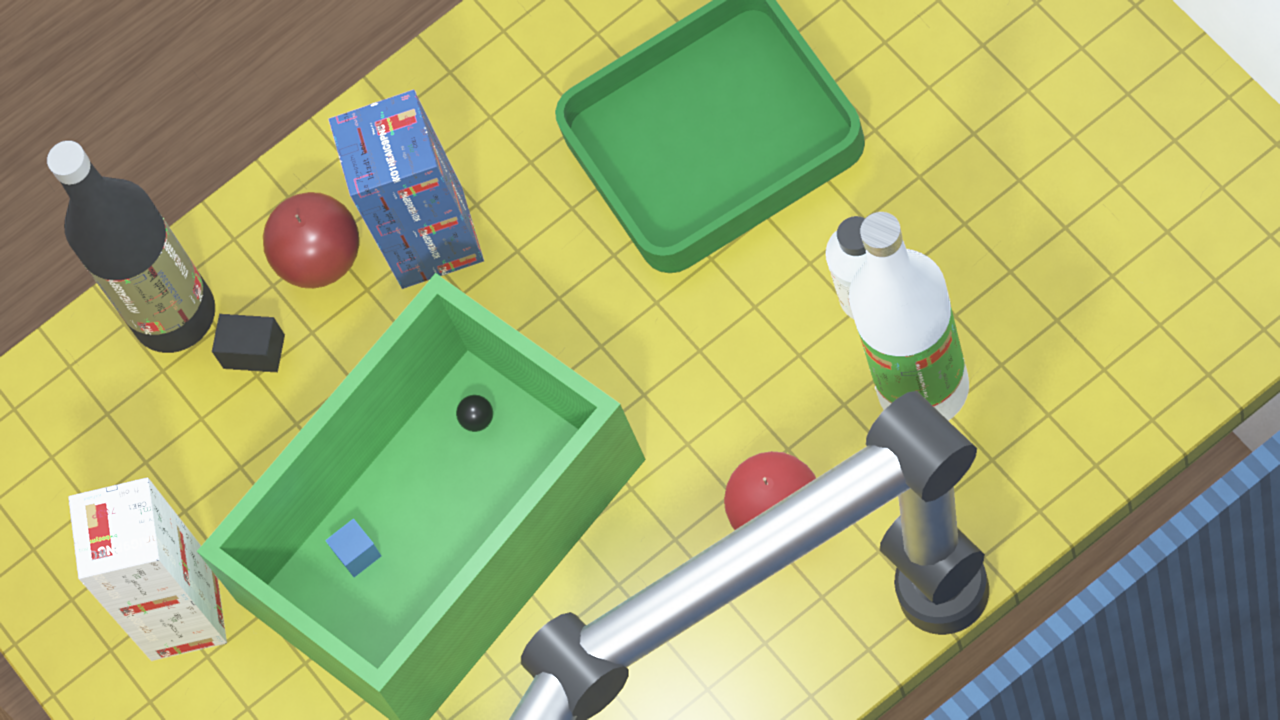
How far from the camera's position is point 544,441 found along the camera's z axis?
10.517 feet

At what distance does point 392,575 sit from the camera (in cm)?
318.1

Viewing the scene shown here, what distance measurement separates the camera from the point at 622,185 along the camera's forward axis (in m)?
3.289

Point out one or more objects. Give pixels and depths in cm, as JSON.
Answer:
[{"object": "block", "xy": [248, 343], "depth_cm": 325.0}, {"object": "bottle", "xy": [132, 254], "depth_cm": 313.7}]

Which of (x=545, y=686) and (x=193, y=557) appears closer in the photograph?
(x=545, y=686)

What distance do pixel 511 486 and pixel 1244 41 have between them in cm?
71.0

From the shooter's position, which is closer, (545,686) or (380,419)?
(545,686)

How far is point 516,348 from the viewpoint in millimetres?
3114

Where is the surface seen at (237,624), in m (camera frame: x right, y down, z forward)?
(-0.334, 0.219, 3.191)

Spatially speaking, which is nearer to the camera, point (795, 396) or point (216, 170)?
point (795, 396)

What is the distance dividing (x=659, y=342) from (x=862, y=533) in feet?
0.812

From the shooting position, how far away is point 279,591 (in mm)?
3193

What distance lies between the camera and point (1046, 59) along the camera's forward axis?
3269 mm

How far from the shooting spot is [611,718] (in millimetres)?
3101

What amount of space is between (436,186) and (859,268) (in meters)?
0.372

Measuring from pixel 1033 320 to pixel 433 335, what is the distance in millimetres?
496

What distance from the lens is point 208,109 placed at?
14.628 feet

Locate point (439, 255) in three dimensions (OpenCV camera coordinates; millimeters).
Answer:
(-169, -88, 3254)
